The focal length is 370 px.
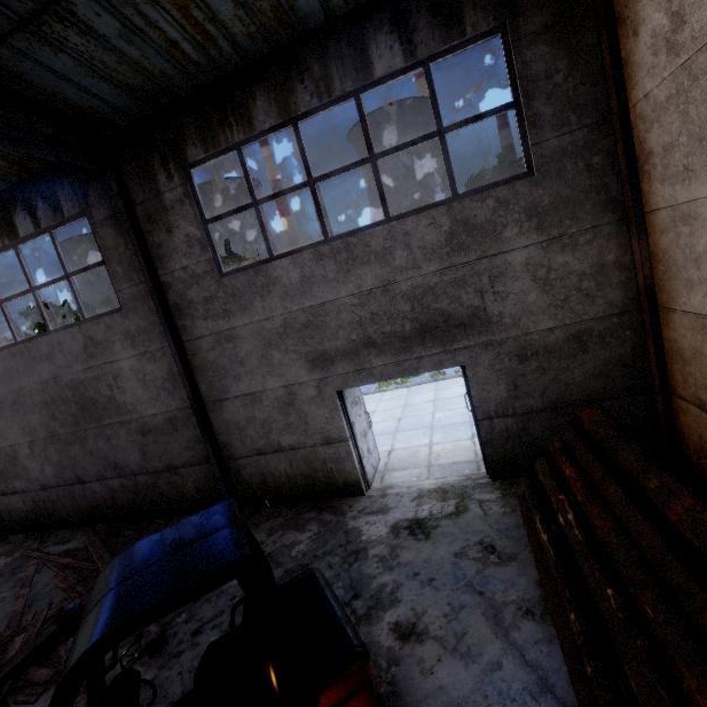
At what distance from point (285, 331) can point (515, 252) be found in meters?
4.12

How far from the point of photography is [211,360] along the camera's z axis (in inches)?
292

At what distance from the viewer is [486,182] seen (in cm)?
2667

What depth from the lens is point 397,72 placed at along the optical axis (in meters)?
5.52

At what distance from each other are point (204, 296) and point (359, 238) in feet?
10.6

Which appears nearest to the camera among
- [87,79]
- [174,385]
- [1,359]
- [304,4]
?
[304,4]

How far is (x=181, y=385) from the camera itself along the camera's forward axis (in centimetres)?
772

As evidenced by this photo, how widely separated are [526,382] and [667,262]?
2.44 m

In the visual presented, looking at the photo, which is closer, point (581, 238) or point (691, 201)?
point (691, 201)

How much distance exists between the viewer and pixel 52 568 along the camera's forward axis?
25.3 ft

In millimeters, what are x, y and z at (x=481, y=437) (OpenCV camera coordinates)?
(2248, 1462, 6440)

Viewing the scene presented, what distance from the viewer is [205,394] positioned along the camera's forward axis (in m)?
7.63

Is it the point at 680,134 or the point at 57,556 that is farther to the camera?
the point at 57,556

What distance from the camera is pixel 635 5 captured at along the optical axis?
166 inches

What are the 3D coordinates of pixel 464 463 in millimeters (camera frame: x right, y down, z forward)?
(2294, 2267, 7598)

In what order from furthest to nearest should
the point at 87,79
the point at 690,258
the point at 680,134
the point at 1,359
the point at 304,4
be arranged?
the point at 1,359 > the point at 87,79 > the point at 304,4 > the point at 690,258 > the point at 680,134

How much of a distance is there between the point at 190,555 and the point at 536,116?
262 inches

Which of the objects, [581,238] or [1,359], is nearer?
[581,238]

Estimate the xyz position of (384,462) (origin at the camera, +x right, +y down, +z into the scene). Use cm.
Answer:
(72, 254, 860)

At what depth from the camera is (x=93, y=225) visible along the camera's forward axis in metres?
7.34

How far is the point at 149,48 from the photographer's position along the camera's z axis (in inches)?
206

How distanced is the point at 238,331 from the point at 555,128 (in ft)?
20.0

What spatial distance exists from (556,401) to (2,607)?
10.8 metres
